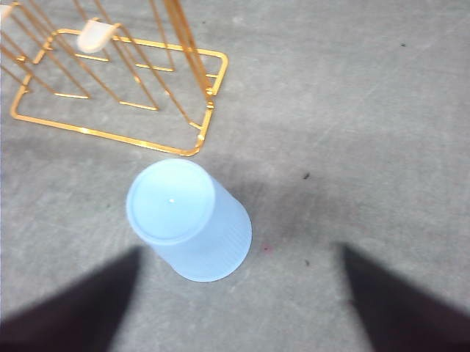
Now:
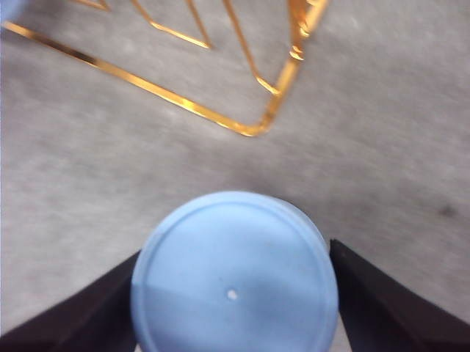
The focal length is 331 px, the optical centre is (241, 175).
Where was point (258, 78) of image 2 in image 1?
[189, 122]
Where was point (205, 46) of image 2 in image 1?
[155, 109]
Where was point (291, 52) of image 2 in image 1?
[207, 105]
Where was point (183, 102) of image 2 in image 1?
[144, 144]
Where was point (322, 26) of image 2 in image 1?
[222, 88]
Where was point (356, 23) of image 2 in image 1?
[241, 84]
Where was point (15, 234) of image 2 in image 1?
[37, 248]
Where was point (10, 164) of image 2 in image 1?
[30, 204]
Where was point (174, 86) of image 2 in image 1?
[137, 136]
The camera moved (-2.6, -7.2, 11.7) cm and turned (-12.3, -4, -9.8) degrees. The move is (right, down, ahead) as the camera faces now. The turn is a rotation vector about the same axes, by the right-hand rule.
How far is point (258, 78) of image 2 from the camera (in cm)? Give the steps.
Same point in image 1: (189, 122)
Lens distortion: small
Without the rotation = (189, 122) rotated by (12.3, 4, 9.8) degrees = (227, 40)
Shift in y = 40 - 78 = -38 px
Pixels from centre = 40 - 175 = -135 px
Depth = (focal length * move down - pixels from centre * move ahead) / shift = (331 * (-7.2) - (-135) * 11.7) / (-38) = (-2383.2 - (-1579.5)) / (-38) = -803.7 / (-38) = 21.2 cm
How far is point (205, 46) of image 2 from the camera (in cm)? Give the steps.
Same point in image 1: (155, 109)
Lens distortion: small
Without the rotation = (155, 109) rotated by (12.3, 4, 9.8) degrees = (193, 20)
Shift in y = 20 - 46 = -26 px
Pixels from centre = 20 - 175 = -155 px
Depth = (focal length * move down - pixels from centre * move ahead) / shift = (331 * (-7.2) - (-155) * 11.7) / (-26) = (-2383.2 - (-1813.5)) / (-26) = -569.7 / (-26) = 21.9 cm
